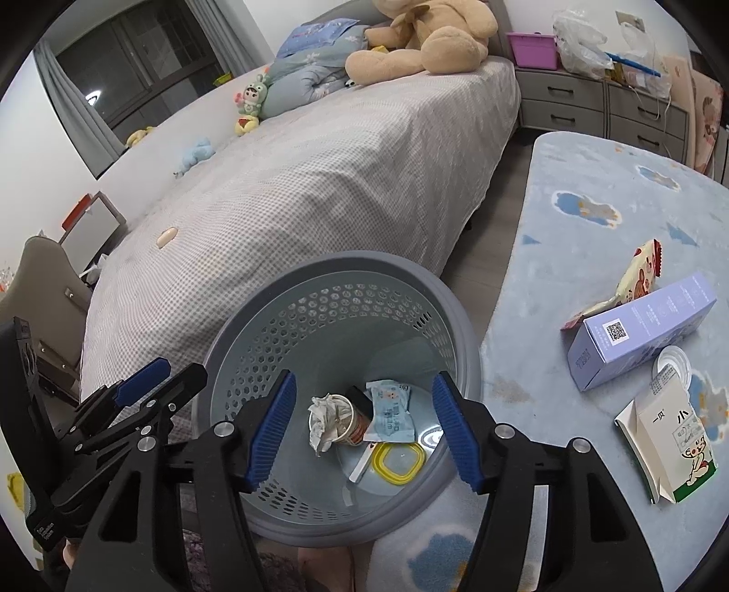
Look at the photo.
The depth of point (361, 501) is 343 millimetres.
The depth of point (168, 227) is 510 millimetres.
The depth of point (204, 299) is 292 millimetres.
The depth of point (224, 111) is 1306 millimetres.
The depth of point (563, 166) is 282 millimetres.
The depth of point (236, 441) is 71 millimetres.
